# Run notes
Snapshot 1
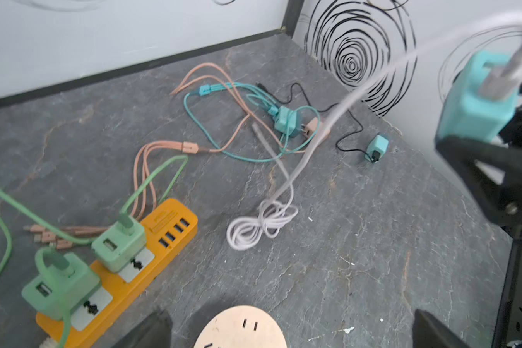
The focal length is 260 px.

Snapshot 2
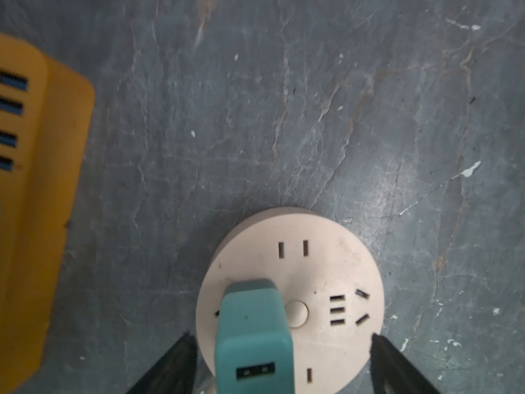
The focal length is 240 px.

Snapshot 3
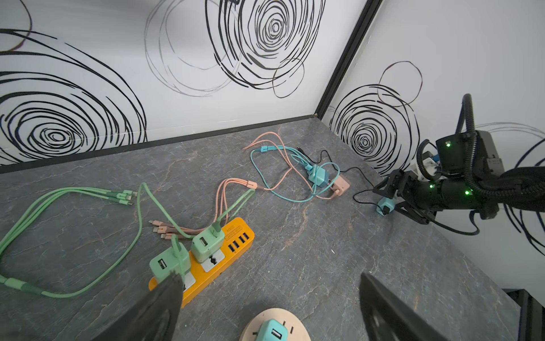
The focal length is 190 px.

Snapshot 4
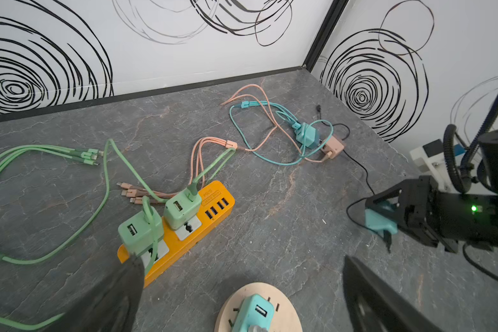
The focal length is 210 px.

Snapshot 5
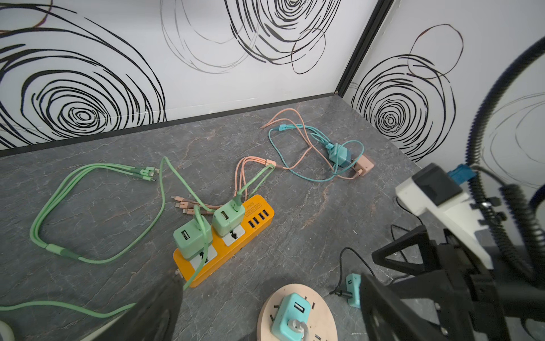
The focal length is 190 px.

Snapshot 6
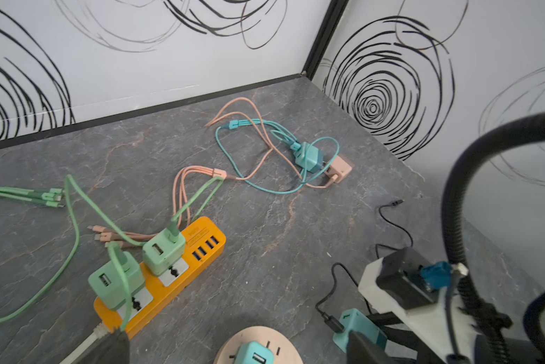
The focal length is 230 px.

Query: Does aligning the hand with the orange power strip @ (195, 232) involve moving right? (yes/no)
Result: No.
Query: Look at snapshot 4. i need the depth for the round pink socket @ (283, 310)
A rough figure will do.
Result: Around 258 millimeters.
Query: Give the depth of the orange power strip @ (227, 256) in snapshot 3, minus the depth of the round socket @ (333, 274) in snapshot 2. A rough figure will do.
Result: 173 millimeters.
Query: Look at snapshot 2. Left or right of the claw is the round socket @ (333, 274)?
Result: Right.
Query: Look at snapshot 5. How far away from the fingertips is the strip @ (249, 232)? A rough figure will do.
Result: Around 208 millimeters.
